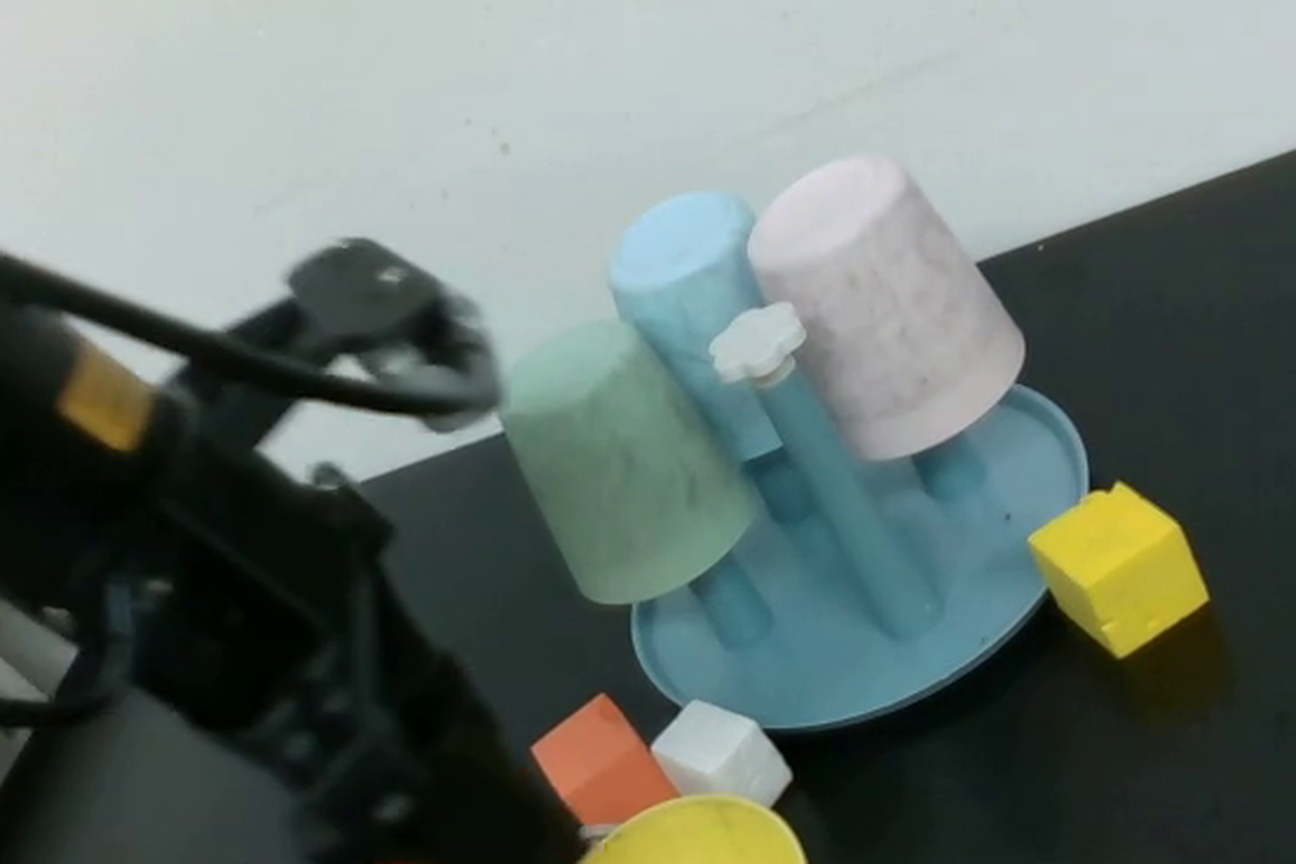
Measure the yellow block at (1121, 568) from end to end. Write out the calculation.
Real span ~ 4.6 cm
Endpoints: (1078, 505), (1163, 631)
Apparent span = sqrt((1163 - 1078)**2 + (631 - 505)**2) = 152 px
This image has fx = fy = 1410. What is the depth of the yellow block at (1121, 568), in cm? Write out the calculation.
Distance from the camera = focal length * real span / apparent span = 1410 * 4.6 / 152 = 42.7 cm
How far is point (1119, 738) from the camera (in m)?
0.410
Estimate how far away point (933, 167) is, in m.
0.612
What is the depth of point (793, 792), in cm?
45.9
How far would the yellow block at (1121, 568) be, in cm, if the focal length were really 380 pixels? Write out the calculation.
Distance from the camera = focal length * real span / apparent span = 380 * 4.6 / 152 = 11.5 cm
